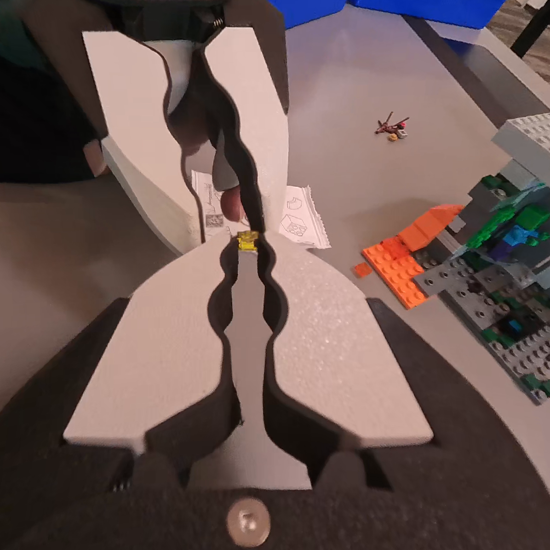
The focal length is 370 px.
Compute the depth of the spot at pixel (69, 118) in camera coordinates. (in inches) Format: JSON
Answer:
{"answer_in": 8.9}
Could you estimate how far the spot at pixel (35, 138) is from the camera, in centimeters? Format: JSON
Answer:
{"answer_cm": 20.6}
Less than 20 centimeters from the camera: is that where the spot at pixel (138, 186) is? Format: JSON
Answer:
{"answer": true}
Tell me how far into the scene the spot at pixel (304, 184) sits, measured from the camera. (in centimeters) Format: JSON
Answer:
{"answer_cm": 28.3}
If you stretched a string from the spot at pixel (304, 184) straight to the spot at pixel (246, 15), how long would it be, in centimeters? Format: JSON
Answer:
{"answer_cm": 14.1}
